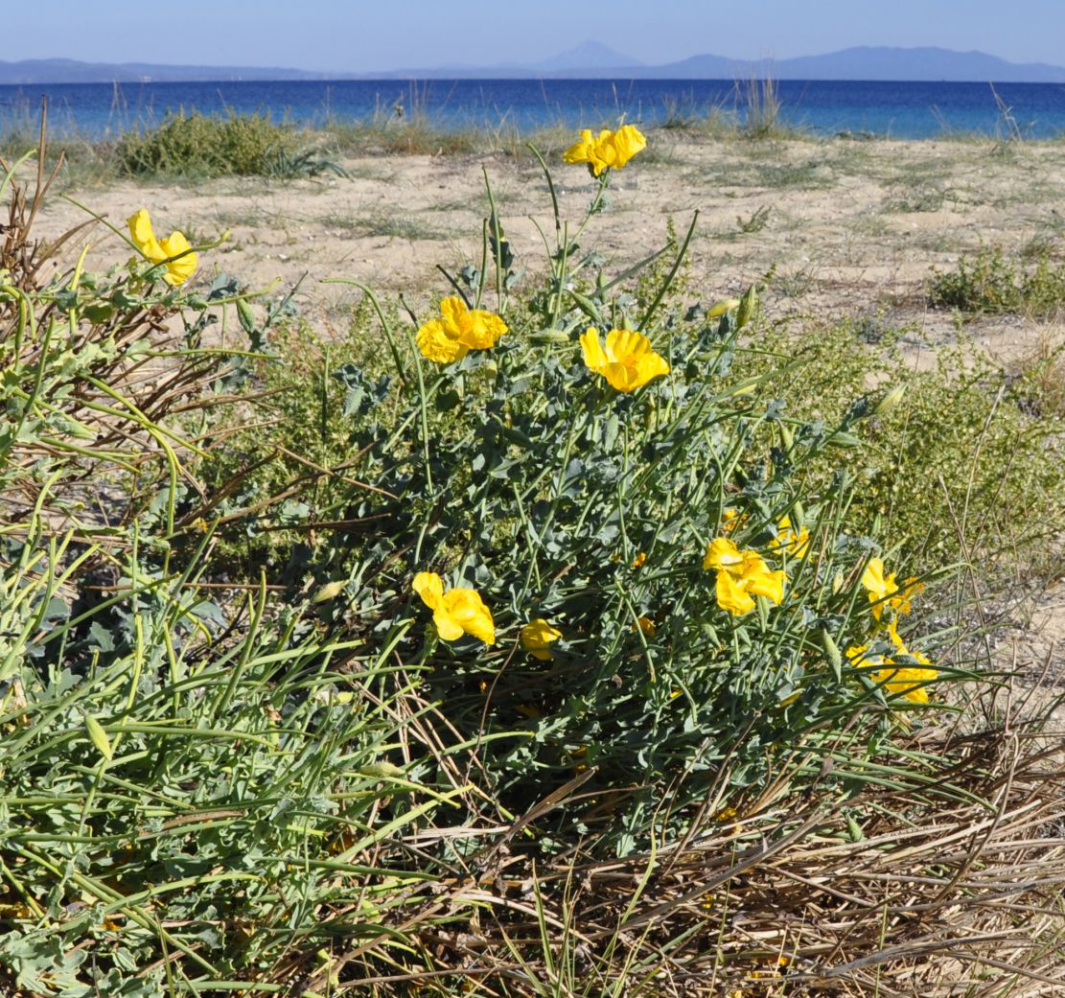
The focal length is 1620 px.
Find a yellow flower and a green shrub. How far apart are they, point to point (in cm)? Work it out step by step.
Yellow flower: pixel (458, 332), depth ≈ 127.2 cm
Green shrub: pixel (581, 538), depth ≈ 130.8 cm
Difference in the image plane ≈ 19.0 cm
Depth difference = 130.8 − 127.2 = 3.6 cm
Total distance = √(difference in the image plane² + depth difference²) = √(19.0² + 3.6²) = 19.3 cm
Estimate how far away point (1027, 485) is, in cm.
191.7
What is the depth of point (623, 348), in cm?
122.1
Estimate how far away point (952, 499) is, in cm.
186.2
